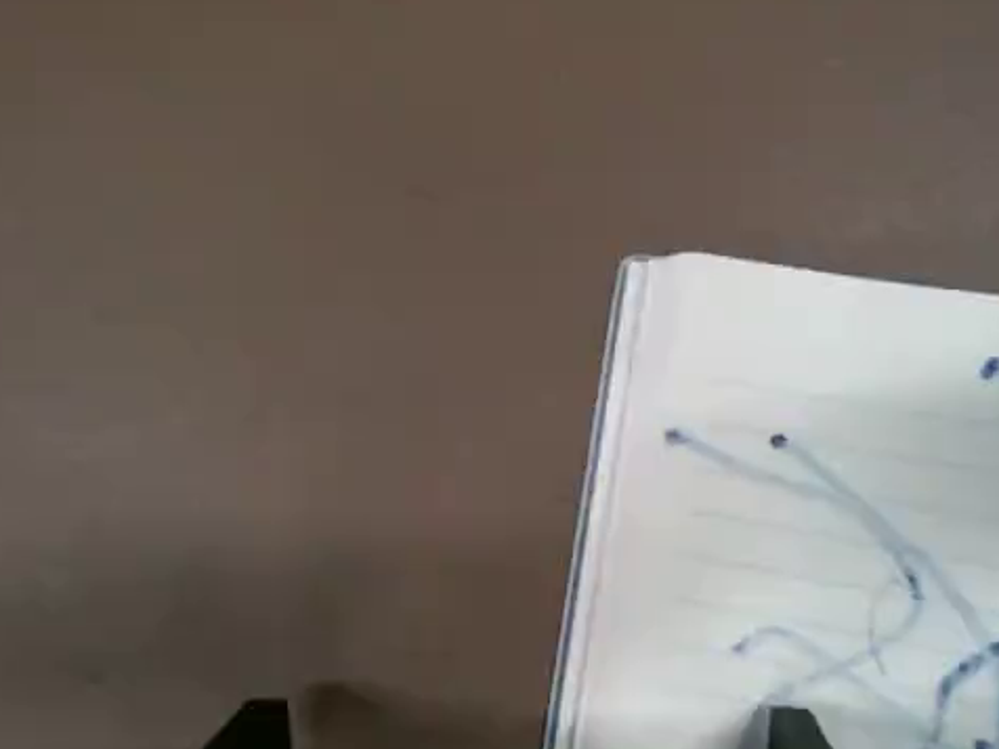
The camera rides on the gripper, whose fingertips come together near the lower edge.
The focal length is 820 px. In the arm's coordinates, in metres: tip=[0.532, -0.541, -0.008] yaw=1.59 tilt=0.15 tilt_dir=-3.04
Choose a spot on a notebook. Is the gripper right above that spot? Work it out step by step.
Notebook: at (939, 519)
Spot straight below the gripper: (533, 716)
Gap right in the image ≈ 0.073 m
Gap up in the image ≈ 0.038 m
Image right, in the arm's axes = (cos(yaw), sin(yaw)) = (cos(1.59), sin(1.59)) = (-0.019, 1.000)
Image up, in the arm's axes = (-sin(yaw), cos(yaw)) = (-1.000, -0.019)
Move = gap right × image right + gap up × image up = 0.073 × (-0.019, 1.000) + 0.038 × (-1.000, -0.019) = (-0.039, 0.072) m
New position = tip + move = (0.532, -0.541) + (-0.039, 0.072) = (0.493, -0.469) m
Distance to move = √((-0.039)² + 0.072²) = 0.082 m
Lined up (within 0.02 m)? 0.082 ≥ 0.02, so no
